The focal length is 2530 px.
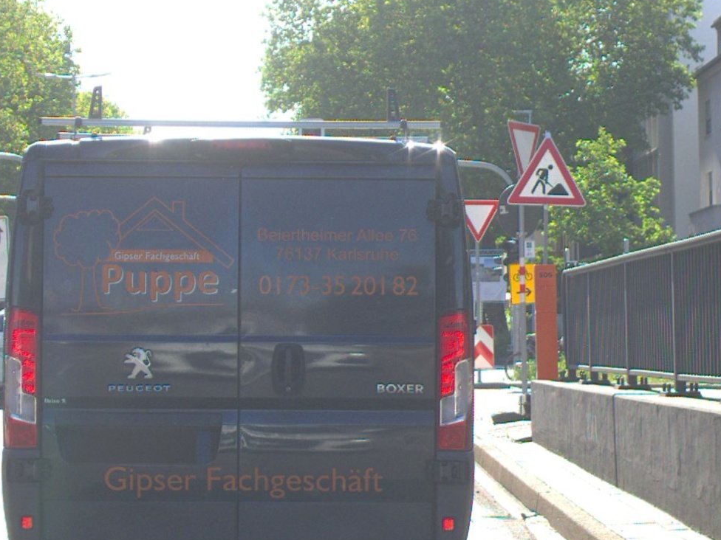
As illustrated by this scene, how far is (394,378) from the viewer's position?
10478mm

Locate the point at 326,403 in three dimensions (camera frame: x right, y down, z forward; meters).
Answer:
(-0.14, 0.55, 10.45)

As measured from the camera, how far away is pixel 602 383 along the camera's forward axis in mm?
21497

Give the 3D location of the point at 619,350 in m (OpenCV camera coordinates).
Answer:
(2.16, 0.67, 21.18)

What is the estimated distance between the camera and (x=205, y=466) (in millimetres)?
10470

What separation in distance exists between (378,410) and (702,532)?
447cm

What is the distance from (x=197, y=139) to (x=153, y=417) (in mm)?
1709

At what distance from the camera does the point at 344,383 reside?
34.3ft

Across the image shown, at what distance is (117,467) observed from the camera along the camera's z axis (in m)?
10.5

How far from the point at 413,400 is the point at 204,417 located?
2.84 ft

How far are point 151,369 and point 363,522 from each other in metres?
1.08

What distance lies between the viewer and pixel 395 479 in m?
10.4

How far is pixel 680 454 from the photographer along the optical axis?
15392 millimetres

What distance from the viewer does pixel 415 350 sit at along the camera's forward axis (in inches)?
413

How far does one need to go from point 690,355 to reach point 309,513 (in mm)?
7110

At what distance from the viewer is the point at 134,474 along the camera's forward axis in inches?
410

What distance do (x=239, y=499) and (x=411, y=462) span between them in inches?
28.6

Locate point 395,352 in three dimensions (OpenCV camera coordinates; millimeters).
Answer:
(144, 343, 10475)
